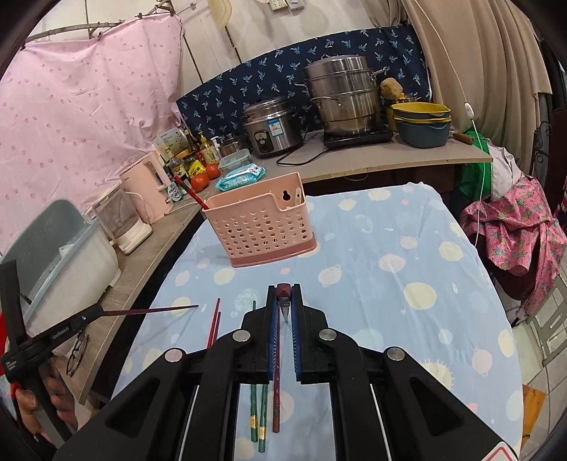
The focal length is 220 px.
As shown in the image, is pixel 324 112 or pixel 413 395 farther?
pixel 324 112

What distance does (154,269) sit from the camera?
1.671 feet

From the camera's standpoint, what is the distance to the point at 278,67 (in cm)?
88.3

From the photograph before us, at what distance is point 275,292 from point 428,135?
2.525 ft

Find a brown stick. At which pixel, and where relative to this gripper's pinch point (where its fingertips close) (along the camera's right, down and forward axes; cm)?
(275,397), offset (-1.3, 17.1, 10.3)

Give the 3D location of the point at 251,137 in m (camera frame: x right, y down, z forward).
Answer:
(-0.149, -0.455, 0.911)

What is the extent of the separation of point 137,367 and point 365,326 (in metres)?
0.428

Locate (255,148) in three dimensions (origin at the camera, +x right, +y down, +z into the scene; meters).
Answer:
(-0.135, -0.413, 0.942)

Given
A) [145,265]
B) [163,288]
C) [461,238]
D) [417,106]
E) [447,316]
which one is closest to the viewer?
[447,316]

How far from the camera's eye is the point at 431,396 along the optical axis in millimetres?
41

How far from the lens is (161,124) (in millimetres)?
1018

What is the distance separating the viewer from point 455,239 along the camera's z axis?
1.090 ft

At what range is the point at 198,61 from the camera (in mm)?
964

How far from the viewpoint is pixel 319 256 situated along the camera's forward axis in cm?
41.6

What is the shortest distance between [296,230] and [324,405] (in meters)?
0.302

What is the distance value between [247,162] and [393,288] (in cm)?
79.0

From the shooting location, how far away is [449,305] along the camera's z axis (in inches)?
9.69

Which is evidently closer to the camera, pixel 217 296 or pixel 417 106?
pixel 217 296
